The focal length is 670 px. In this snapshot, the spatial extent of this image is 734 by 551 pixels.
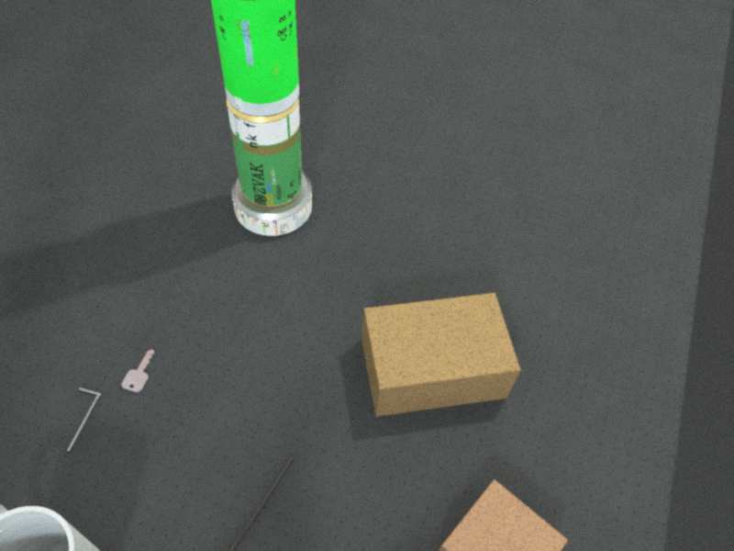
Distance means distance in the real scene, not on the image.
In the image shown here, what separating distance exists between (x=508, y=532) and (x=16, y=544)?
1.204 ft

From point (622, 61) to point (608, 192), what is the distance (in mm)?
253

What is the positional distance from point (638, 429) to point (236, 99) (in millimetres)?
467

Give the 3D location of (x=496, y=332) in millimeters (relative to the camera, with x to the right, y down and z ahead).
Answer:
(116, 51, 601)

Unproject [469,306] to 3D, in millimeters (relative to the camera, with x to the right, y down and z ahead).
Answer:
(93, 28, 616)

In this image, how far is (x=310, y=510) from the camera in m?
0.561

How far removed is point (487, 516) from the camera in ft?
1.738

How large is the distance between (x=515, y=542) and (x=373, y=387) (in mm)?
172

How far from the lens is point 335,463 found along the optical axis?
0.585 m

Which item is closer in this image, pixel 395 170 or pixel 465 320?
pixel 465 320

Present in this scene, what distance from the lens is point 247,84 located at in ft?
1.873

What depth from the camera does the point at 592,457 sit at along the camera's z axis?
0.598 meters

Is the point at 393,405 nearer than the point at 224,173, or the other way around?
the point at 393,405

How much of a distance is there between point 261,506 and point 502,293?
31.7 centimetres

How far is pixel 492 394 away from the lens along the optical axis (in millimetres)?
614

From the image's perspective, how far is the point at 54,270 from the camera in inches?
27.09

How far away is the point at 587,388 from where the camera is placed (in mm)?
637

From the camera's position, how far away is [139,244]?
0.712 metres

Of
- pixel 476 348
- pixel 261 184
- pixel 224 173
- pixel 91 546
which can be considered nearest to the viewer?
pixel 91 546

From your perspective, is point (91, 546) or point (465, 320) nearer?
point (91, 546)

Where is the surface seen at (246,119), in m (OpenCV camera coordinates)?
(-0.108, -0.140, 0.607)

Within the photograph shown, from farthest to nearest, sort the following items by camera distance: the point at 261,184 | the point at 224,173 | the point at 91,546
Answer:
the point at 224,173, the point at 261,184, the point at 91,546

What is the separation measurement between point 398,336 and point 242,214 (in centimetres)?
22.8
